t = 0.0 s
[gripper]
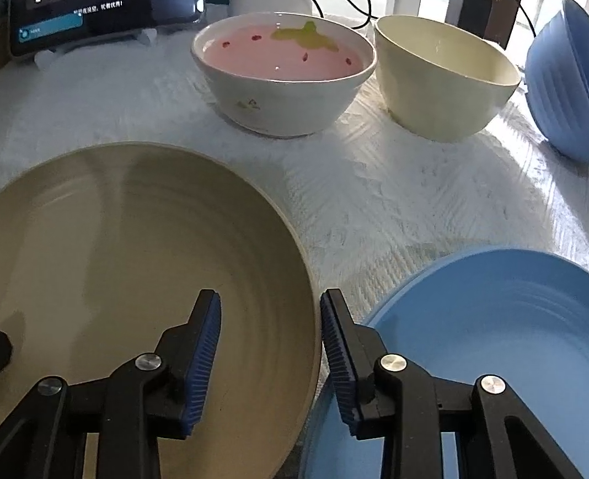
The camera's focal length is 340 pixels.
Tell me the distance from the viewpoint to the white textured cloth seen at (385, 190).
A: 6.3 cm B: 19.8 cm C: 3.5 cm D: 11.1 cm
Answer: B
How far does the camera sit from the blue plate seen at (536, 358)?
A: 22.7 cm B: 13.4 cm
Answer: B
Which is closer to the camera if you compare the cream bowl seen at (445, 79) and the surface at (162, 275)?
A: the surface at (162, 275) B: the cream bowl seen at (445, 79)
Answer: A
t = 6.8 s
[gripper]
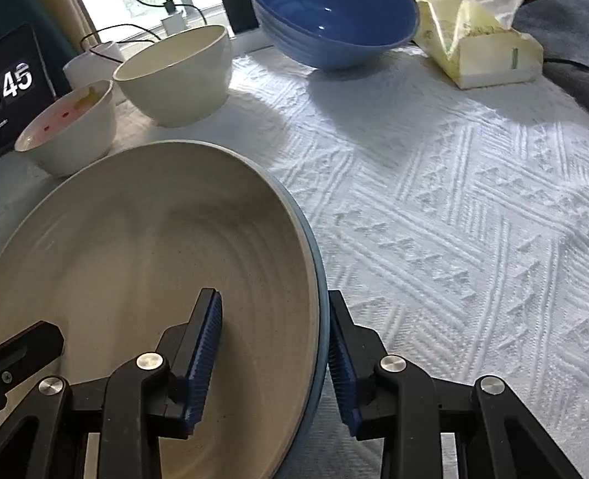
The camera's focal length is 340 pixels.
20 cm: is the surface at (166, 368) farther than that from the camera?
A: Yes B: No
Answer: B
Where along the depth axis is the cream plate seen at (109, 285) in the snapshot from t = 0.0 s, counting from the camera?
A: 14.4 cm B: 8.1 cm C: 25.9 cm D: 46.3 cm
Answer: A
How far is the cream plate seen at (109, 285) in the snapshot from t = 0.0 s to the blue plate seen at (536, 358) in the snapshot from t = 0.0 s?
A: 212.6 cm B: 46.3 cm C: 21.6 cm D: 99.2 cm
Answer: C
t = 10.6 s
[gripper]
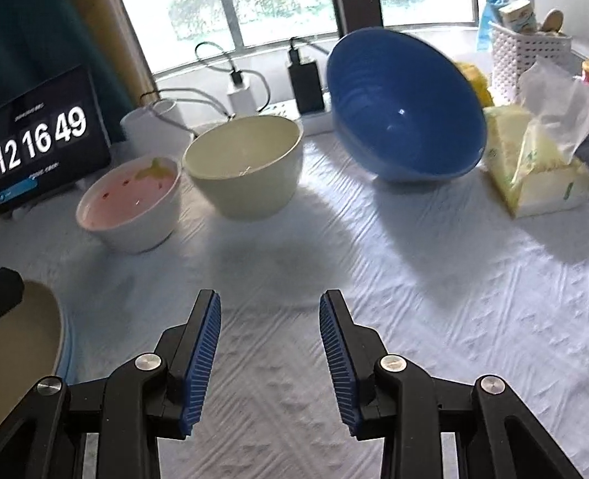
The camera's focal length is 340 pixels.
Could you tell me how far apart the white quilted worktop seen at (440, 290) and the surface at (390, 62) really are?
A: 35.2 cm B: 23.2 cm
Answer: B
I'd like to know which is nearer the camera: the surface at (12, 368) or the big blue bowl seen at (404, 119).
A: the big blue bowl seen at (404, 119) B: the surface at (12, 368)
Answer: B
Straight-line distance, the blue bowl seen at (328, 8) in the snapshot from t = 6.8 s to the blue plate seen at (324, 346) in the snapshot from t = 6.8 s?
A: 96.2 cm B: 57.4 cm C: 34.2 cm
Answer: C
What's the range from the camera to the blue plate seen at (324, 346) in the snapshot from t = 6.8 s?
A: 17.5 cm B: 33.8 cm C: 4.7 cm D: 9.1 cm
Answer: D
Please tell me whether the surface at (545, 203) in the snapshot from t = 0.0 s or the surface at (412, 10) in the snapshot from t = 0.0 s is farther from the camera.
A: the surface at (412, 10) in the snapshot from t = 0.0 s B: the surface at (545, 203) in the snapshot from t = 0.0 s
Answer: A
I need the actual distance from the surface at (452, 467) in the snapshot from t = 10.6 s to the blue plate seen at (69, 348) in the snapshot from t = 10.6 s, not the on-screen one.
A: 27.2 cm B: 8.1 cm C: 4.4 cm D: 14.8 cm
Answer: A
